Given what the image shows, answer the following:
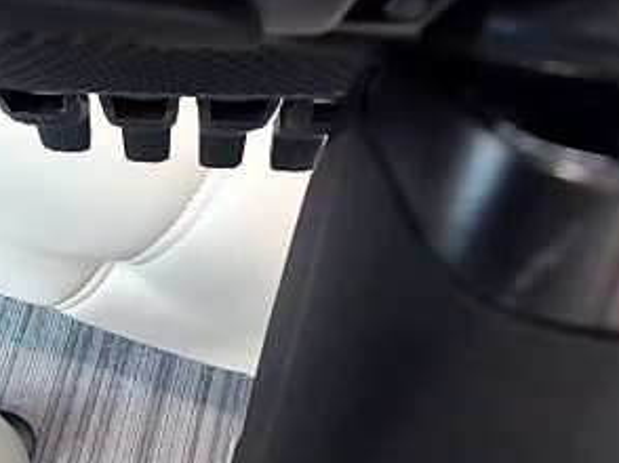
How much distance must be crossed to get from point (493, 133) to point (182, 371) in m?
0.667

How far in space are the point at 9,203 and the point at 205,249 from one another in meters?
0.100

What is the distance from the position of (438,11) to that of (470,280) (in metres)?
0.023

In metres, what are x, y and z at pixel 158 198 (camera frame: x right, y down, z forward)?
(-0.073, -0.016, 0.298)

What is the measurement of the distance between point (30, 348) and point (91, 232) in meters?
0.353

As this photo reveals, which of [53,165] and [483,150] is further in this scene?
[53,165]

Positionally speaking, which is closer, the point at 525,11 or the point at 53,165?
the point at 525,11

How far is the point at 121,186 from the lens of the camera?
11.39 inches

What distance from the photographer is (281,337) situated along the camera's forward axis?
0.225 feet

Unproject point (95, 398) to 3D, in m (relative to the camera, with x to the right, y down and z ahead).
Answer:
(-0.221, 0.174, 0.620)

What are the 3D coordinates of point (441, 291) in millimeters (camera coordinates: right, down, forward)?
(10, 5, 52)

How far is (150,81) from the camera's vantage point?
0.070 meters

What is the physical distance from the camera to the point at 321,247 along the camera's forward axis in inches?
2.43

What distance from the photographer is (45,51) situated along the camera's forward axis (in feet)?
0.203

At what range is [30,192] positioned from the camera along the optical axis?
0.924 feet

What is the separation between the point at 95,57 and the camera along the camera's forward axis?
0.064 meters

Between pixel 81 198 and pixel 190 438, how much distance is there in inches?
17.70

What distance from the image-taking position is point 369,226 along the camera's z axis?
5.6 cm

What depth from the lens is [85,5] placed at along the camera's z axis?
0.052 meters

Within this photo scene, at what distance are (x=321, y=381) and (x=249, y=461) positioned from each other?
0.018 m
